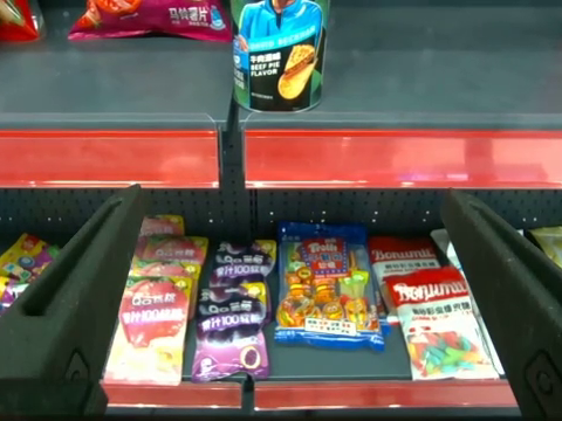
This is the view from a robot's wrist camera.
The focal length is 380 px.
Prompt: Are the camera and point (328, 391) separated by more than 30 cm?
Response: Yes.

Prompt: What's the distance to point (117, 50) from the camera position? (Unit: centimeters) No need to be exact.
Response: 37

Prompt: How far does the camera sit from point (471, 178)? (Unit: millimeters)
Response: 262

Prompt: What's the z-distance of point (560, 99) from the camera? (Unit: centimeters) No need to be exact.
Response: 29

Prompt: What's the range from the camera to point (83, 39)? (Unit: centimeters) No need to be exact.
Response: 39

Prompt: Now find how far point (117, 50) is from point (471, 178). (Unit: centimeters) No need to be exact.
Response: 33

